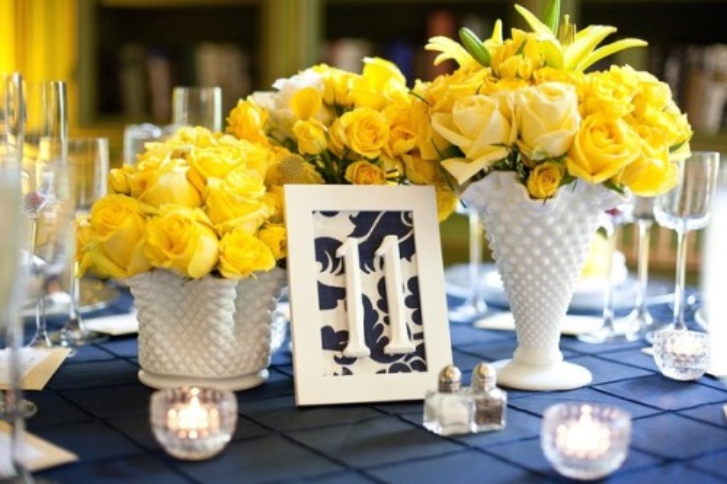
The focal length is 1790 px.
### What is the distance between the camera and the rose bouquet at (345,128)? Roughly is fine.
1.7 metres

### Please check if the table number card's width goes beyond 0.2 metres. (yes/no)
No

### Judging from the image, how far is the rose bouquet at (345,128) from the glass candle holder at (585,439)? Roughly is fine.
0.4 metres

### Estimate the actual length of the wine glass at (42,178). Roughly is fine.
0.3 metres

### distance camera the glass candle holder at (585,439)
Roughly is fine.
1.4 metres

